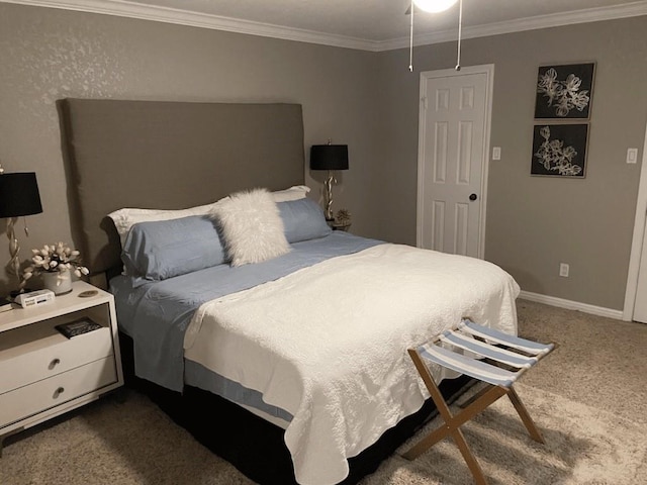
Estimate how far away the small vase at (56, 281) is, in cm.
271.5
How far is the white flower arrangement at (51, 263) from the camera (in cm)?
272.8
